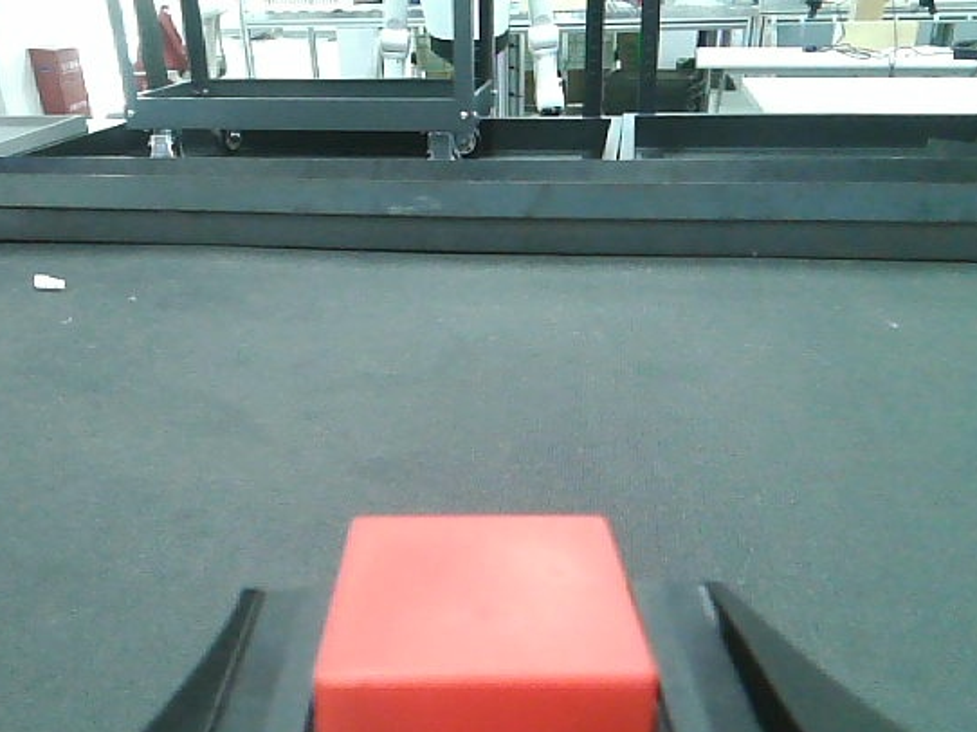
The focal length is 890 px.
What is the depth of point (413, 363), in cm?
73.5
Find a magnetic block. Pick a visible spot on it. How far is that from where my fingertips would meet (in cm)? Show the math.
Where the fingertips would meet: at (469, 626), depth ≈ 12.0 cm
Magnetic block: at (482, 704), depth ≈ 8.5 cm
Ahead = object depth − fingertip depth = 8.5 − 12.0 = -3.5 cm
Right of the fingertips ≈ 0.1 cm
Down from the fingertips ≈ -0.1 cm
Distance = √(ahead² + right² + down²) = √((-3.5)² + 0.1² + (-0.1)²) = 3.5 cm
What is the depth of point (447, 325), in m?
0.807
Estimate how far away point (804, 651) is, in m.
0.425
